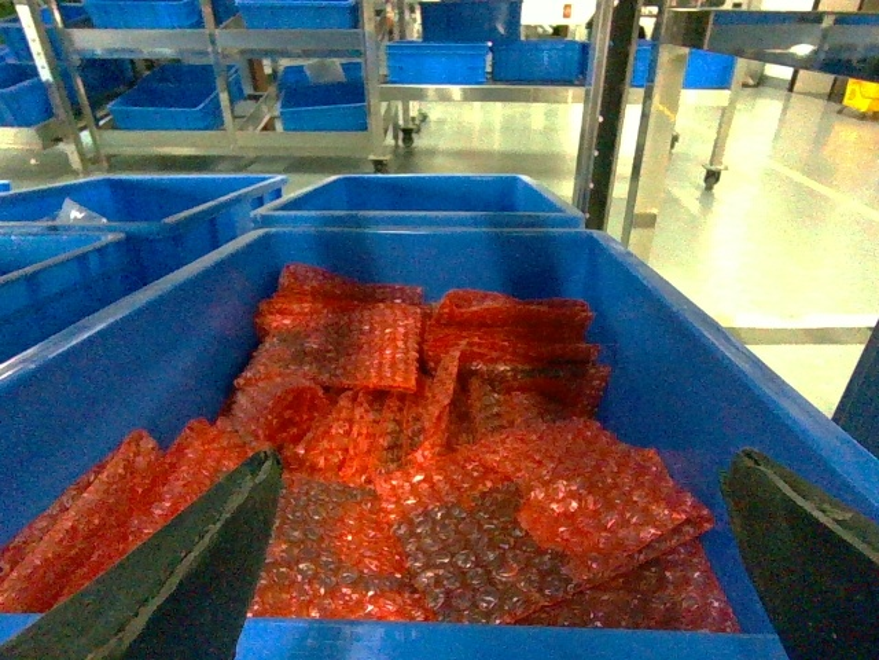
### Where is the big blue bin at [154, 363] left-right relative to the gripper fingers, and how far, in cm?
left 20.0 cm

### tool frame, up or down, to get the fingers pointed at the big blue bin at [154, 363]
down

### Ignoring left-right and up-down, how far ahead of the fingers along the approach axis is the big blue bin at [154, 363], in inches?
8.4 in

